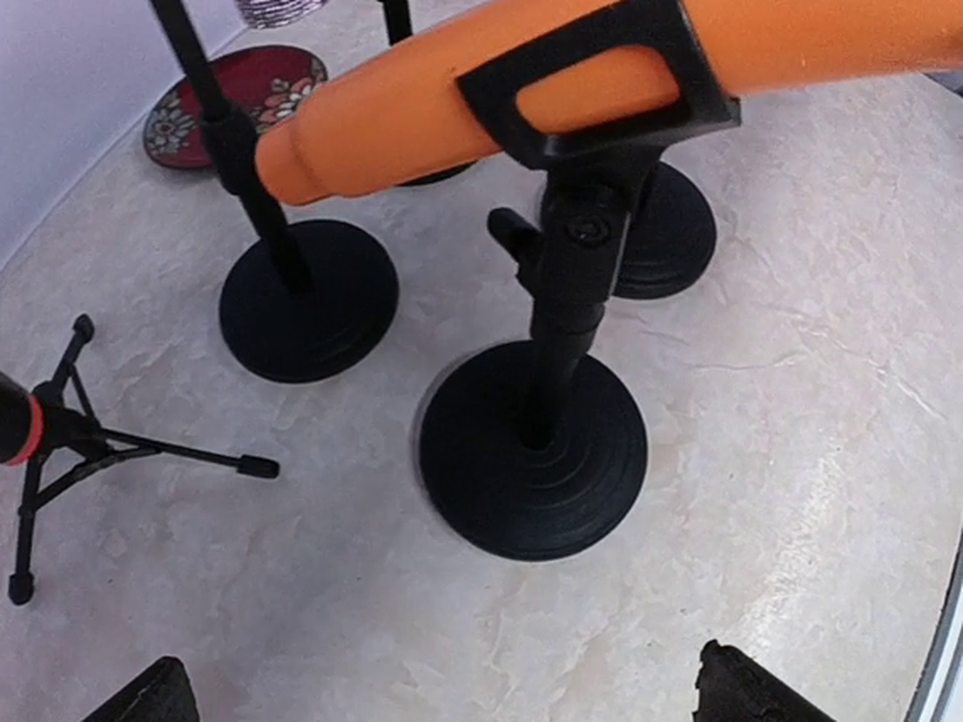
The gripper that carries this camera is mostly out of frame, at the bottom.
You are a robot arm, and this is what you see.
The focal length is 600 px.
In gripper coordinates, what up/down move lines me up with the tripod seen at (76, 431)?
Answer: 4.4 centimeters down
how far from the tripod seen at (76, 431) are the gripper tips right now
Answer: about 25.2 centimeters
